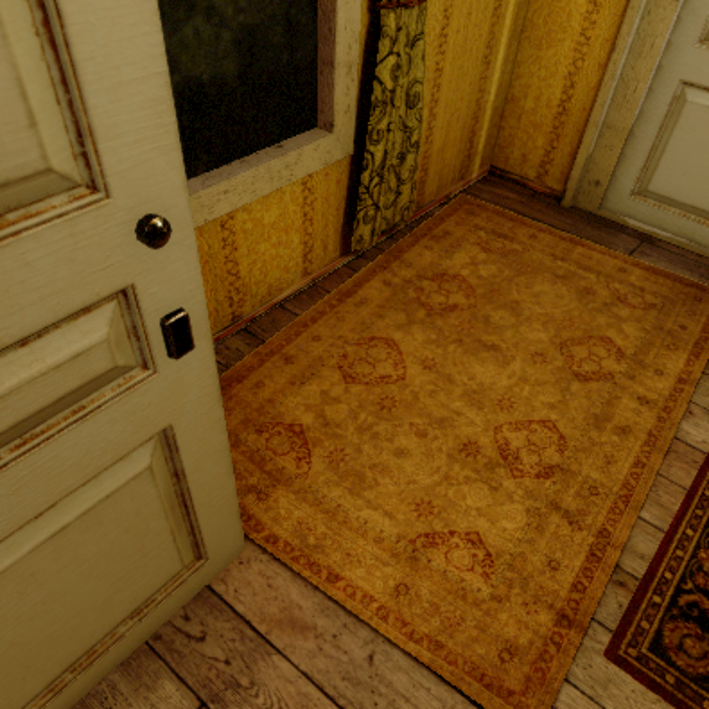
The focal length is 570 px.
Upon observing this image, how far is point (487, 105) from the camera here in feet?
11.8

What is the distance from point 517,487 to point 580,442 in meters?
0.38

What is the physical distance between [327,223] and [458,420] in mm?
1183

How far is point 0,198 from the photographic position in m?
0.79

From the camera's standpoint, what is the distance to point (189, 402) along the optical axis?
4.14 ft

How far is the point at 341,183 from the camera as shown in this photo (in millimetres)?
2809

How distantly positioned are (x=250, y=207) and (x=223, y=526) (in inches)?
52.3

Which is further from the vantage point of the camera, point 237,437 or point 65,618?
point 237,437

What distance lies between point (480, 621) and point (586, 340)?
1553 millimetres

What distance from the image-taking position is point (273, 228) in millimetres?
2565

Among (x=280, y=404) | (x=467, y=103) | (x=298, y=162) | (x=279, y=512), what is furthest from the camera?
(x=467, y=103)

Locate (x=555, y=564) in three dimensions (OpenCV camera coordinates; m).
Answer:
(0.67, 0.71, 1.86)

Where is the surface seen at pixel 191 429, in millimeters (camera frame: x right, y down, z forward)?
(-377, 178, 1310)

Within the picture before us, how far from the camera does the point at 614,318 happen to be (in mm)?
2894

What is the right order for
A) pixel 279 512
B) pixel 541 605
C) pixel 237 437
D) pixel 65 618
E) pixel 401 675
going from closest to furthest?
1. pixel 65 618
2. pixel 401 675
3. pixel 541 605
4. pixel 279 512
5. pixel 237 437

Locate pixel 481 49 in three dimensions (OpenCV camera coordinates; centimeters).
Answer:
(67, -159, 325)

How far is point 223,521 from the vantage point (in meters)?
1.62

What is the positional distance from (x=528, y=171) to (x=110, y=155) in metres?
3.45

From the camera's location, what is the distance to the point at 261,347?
2583mm

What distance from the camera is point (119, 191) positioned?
910mm

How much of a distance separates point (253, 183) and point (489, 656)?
1883 mm

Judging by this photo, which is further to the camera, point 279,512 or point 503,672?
point 279,512
